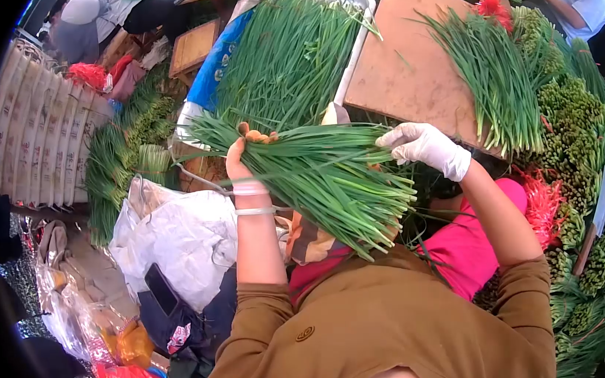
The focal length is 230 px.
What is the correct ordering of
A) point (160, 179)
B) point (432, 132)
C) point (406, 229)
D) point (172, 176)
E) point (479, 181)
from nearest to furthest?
point (479, 181) → point (432, 132) → point (406, 229) → point (160, 179) → point (172, 176)

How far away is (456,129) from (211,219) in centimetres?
62.6

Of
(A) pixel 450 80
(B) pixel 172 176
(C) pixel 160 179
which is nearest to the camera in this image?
(A) pixel 450 80

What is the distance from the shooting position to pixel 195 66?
721 mm

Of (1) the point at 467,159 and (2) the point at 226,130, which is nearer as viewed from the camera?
(1) the point at 467,159

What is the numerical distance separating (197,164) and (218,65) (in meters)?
0.48

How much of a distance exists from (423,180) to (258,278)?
0.59 metres

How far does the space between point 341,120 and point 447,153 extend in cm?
23.6

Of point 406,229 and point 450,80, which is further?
point 406,229

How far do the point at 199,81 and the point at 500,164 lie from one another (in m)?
0.94

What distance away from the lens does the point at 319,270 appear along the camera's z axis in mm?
423

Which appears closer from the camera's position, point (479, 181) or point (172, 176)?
point (479, 181)

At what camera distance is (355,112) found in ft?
2.48

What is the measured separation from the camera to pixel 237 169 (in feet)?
1.23

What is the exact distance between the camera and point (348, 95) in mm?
478

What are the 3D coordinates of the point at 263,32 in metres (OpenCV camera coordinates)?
(-0.147, -0.520, 0.622)

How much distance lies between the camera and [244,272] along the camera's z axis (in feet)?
1.18

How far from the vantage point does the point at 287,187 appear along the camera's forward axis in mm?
364

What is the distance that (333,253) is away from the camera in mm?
409

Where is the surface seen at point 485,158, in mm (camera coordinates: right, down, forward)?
(568, -90, 536)

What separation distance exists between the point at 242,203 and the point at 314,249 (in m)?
0.15

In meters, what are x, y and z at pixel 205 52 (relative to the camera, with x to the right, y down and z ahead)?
(-0.399, -0.521, 0.709)

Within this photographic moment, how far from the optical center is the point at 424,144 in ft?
0.95
